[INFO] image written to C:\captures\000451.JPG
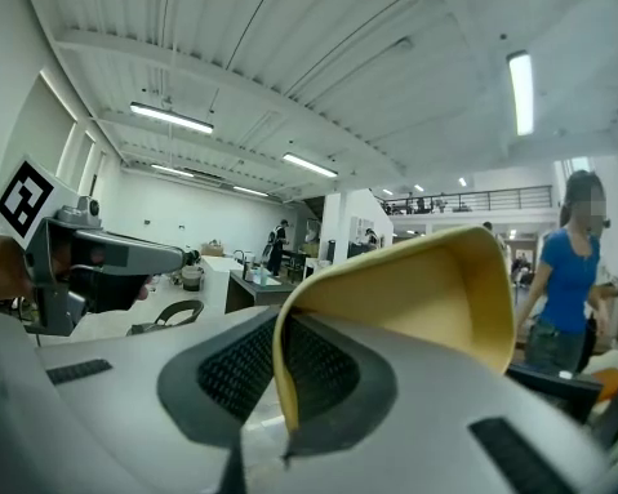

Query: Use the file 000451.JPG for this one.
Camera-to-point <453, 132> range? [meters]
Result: 2.10 m
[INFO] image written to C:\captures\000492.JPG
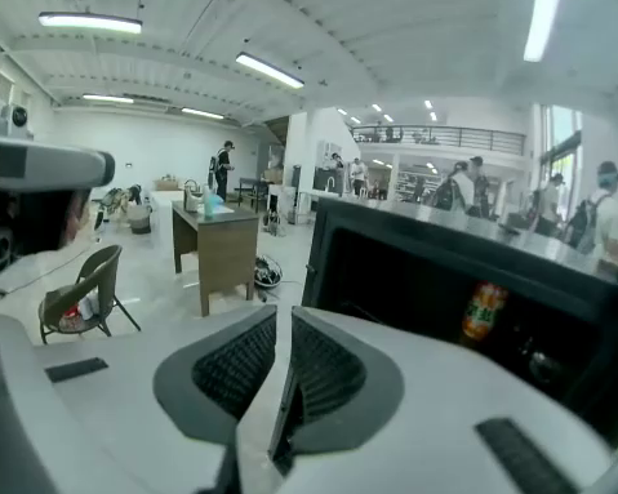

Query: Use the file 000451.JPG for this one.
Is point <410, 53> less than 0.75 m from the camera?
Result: Nope
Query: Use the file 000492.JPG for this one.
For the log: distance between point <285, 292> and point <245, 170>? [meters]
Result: 4.45 m
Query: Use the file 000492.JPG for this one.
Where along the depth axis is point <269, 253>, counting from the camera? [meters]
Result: 2.68 m
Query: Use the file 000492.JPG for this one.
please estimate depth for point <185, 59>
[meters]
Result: 1.76 m
